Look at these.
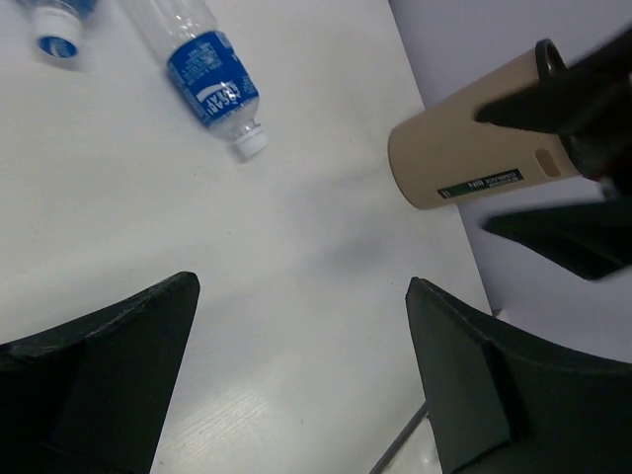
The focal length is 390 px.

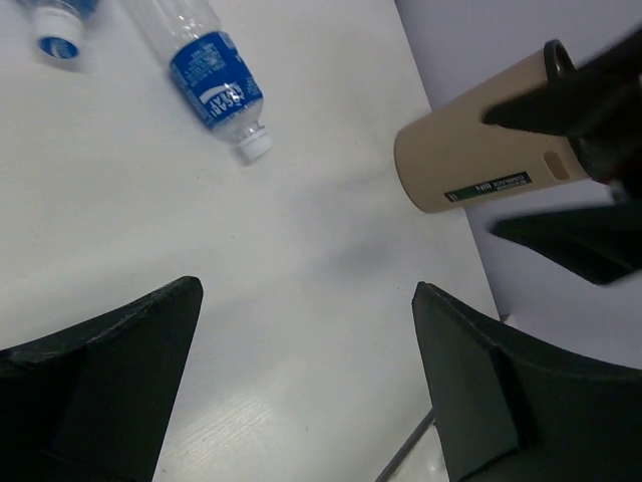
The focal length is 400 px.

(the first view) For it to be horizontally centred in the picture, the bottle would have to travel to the right.
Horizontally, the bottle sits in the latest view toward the left.
